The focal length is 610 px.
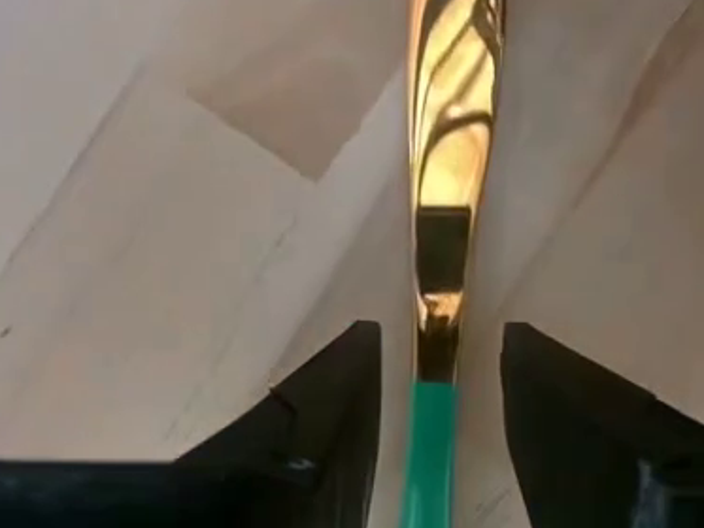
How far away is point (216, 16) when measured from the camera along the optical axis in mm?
132

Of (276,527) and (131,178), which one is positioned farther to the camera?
(131,178)

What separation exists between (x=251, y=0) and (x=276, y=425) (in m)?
0.100

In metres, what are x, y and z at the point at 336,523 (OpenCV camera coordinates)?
(-0.002, 0.029, 0.069)

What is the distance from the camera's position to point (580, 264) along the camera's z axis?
0.125 meters

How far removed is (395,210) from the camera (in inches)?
5.06

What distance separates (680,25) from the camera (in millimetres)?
122

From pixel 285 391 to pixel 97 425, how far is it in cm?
7.8

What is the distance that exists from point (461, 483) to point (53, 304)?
96 mm

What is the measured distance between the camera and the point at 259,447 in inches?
2.47

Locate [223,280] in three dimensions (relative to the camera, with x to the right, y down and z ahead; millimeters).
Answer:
(-28, 3, 132)

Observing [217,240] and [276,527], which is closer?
[276,527]

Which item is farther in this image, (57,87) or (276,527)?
(57,87)

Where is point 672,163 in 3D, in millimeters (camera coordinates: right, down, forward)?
(66, -21, 123)

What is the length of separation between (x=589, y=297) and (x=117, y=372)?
0.102 metres

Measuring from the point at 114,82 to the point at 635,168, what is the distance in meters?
0.113

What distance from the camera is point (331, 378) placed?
80 mm

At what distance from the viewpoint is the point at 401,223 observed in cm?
12.8

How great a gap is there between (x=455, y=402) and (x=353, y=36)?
8.0cm

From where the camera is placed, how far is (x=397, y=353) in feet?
0.421

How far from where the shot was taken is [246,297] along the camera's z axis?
13.2 centimetres
